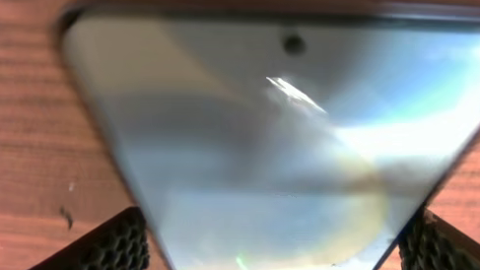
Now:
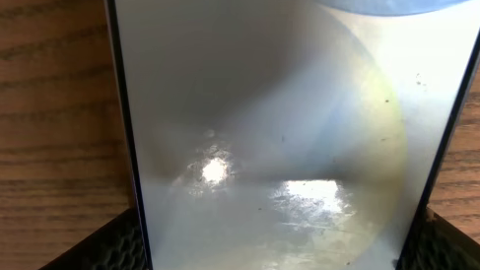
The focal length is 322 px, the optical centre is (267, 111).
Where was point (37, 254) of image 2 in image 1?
[109, 207]
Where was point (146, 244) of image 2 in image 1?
on the gripper
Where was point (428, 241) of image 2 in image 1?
on the gripper
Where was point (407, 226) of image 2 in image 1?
on the gripper
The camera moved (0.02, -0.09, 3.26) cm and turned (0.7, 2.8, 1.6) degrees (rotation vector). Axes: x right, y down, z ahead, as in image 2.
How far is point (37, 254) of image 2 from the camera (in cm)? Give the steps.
Same point in image 1: (109, 207)
Lens distortion: small
Corrected for the turn = (109, 207) rotated by (-0.7, -2.8, -1.6) degrees = (91, 219)
Disparity in x = 91 - 37 = 54 px
Pixels from centre = 91 - 267 = -176 px
Depth = (focal length * move right - pixels from centre * move ahead) / disparity = (322 * 0.02 - (-176) * 3.26) / 54 = (6.44 - (-573.76)) / 54 = 580.2 / 54 = 10.7 cm
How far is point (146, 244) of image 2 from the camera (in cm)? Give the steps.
Same point in image 1: it moves with the camera, so can't triangulate
Estimated depth: about 8.7 cm
